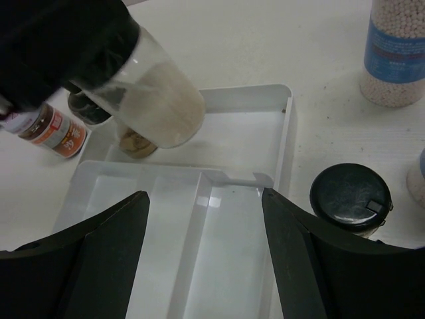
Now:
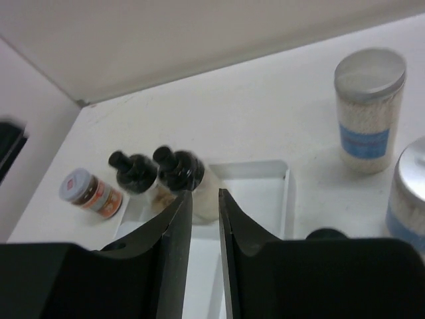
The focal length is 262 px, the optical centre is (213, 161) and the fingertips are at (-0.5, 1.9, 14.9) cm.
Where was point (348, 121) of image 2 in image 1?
[388, 18]
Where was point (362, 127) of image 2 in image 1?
[409, 25]
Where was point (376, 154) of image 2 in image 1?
[415, 75]
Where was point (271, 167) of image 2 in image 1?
[269, 95]
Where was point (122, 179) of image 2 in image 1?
[76, 102]
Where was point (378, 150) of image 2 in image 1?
[420, 68]
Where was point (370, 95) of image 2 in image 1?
out of view
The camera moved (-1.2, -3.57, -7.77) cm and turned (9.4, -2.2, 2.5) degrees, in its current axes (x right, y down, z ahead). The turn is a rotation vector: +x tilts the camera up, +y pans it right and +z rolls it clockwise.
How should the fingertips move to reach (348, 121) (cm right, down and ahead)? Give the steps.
Same point in image 1: (388, 18)
Lens distortion: small
Without the rotation = (388, 18) rotated by (-9.4, 2.2, -2.5) degrees = (384, 60)
Disparity in y = 60 - 121 = -61 px
Pixels from centre = 60 - 161 = -101 px
Depth = (focal length * move down - pixels from centre * move ahead) / disparity = (262 * (-3.57) - (-101) * (-7.77)) / (-61) = (-935.34 - 784.77) / (-61) = -1720.11 / (-61) = 28.2 cm
Right of the camera = (x - centre x) * depth / focal length = (348 - 213) * 28.2 / 262 = 14.5 cm
Down from the camera = (y - centre y) * depth / focal length = (121 - 161) * 28.2 / 262 = -4.3 cm
Offset = (right, down, depth) - fingertips = (14.5, -4.3, 28.2) - (-0.5, 1.9, 14.9) = (15.0, -6.2, 13.3) cm
Between the fingers? no
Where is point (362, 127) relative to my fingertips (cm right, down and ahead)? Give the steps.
Same point in image 1: (409, 25)
Lens distortion: small
Without the rotation = (409, 25) rotated by (-9.4, 2.2, -2.5) degrees = (405, 65)
Disparity in y = 65 - 127 = -62 px
Pixels from centre = 65 - 161 = -96 px
Depth = (focal length * move down - pixels from centre * move ahead) / disparity = (262 * (-3.57) - (-96) * (-7.77)) / (-62) = (-935.34 - 745.92) / (-62) = -1681.26 / (-62) = 27.1 cm
Right of the camera = (x - centre x) * depth / focal length = (362 - 213) * 27.1 / 262 = 15.4 cm
Down from the camera = (y - centre y) * depth / focal length = (127 - 161) * 27.1 / 262 = -3.5 cm
Offset = (right, down, depth) - fingertips = (15.4, -3.5, 27.1) - (-0.5, 1.9, 14.9) = (15.9, -5.4, 12.2) cm
Between the fingers? no
